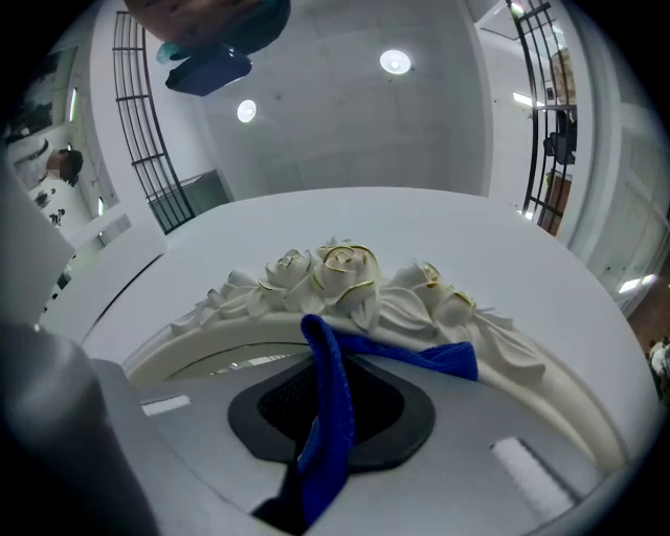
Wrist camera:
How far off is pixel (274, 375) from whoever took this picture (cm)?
6.9 cm.

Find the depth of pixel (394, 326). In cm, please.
8.9 cm.

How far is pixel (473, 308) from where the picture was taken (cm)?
7.4 cm.

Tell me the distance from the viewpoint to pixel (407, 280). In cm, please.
9.7 cm.

